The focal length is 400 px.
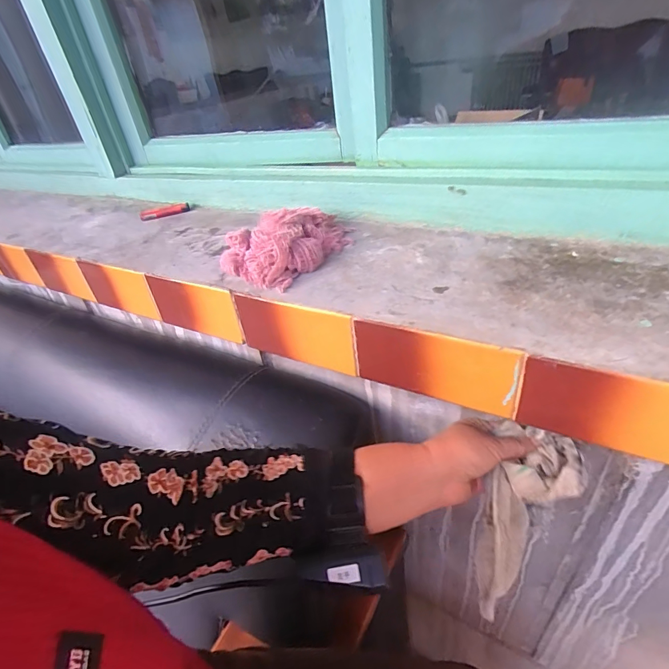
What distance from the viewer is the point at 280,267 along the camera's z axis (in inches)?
17.41

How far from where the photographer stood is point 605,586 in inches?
20.15

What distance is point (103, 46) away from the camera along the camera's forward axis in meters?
0.702

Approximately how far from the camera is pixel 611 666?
1.972 ft

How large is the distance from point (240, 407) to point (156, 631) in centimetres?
26.9

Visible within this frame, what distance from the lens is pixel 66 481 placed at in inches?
9.15

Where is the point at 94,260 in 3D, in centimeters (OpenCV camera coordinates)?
(-35.4, -10.9, 59.7)

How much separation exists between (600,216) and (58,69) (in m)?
0.912

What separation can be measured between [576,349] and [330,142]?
1.567 ft

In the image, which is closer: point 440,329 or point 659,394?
point 659,394

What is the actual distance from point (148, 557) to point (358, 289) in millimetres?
294

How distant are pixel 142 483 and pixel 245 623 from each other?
418 mm

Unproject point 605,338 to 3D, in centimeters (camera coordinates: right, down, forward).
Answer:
(21.2, 0.3, 31.6)

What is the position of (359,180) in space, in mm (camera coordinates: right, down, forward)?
(35, -209, 550)

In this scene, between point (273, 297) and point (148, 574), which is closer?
point (148, 574)

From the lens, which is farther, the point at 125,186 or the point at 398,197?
the point at 125,186

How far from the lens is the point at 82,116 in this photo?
0.785 meters

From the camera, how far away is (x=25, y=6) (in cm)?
67.3

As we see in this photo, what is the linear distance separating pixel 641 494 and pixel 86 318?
2.861 feet

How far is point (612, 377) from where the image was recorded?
289 mm

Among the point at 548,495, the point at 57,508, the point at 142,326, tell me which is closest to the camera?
the point at 57,508

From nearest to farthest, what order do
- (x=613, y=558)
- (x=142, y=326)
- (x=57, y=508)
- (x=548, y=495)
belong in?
1. (x=57, y=508)
2. (x=548, y=495)
3. (x=613, y=558)
4. (x=142, y=326)

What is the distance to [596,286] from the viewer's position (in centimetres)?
37.0
